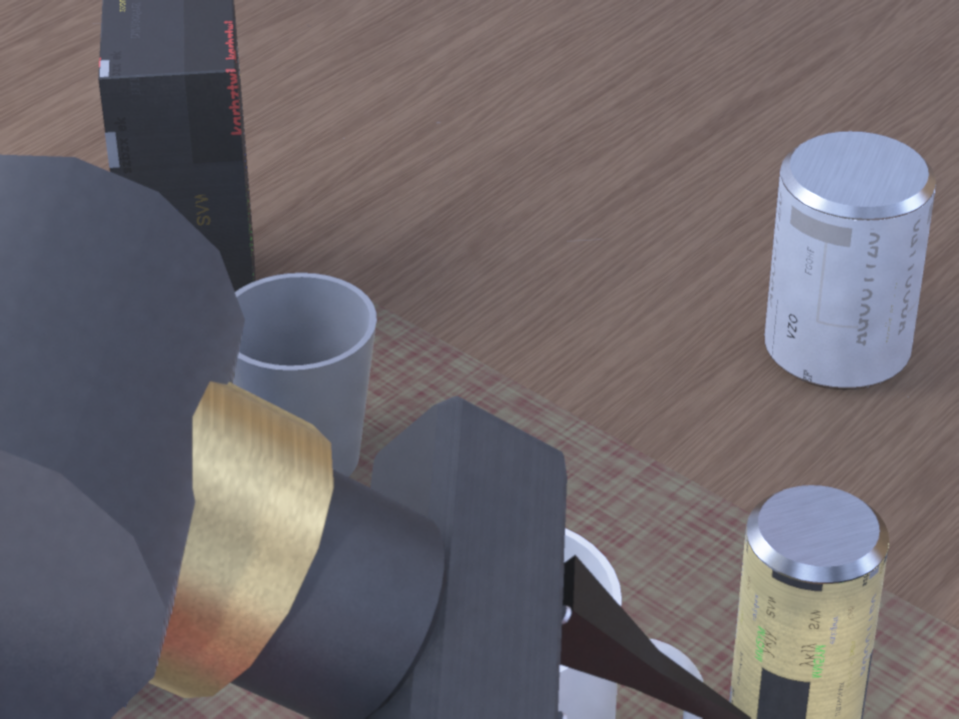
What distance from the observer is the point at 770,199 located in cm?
124.2

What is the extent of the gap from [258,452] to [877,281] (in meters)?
0.59

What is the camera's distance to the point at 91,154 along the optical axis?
1.28m

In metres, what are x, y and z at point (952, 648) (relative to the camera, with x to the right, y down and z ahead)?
(0.205, 0.125, 0.964)

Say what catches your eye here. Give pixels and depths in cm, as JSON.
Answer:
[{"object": "cup", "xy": [310, 336], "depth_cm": 105.7}]

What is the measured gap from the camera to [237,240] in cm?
108.6

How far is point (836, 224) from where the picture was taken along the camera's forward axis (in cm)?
104.5

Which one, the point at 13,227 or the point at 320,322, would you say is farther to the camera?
the point at 320,322

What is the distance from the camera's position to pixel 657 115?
131.2 centimetres

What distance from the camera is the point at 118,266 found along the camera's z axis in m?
0.53

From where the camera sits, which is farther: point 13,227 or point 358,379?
point 358,379

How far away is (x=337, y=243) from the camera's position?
3.969 feet

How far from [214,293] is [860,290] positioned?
1.865 feet

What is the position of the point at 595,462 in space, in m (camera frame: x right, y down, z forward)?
(0.056, 0.049, 1.062)

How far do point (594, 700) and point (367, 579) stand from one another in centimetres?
30.4

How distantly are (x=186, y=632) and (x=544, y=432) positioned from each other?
0.56 metres

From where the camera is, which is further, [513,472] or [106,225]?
[513,472]

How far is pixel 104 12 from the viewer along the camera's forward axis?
1071mm
